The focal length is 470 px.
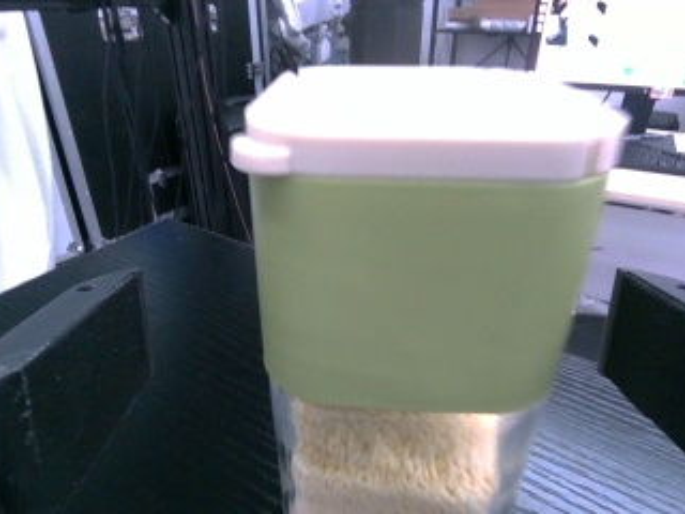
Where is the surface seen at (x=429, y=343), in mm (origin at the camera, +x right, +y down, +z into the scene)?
(15, 15, 81)

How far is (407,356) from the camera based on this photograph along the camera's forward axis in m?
0.083

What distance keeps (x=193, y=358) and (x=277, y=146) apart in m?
0.166

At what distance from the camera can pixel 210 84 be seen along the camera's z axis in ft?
3.887

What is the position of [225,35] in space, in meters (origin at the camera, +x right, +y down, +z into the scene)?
(-0.513, -0.974, 2.022)

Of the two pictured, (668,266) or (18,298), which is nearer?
(18,298)

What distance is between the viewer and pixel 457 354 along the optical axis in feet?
0.269

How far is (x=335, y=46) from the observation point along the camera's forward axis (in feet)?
7.228

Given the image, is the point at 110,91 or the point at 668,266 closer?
the point at 668,266

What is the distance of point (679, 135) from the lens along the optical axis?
4.388ft

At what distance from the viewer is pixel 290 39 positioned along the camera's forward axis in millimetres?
2320

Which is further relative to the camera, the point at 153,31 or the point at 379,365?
the point at 153,31

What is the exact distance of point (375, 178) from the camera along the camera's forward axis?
0.069m

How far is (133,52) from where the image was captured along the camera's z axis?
167.7 cm

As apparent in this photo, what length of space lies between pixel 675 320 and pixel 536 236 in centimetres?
3.0

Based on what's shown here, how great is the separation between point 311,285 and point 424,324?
0.80 inches

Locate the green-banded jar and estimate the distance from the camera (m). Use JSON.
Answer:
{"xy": [418, 290], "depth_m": 0.076}
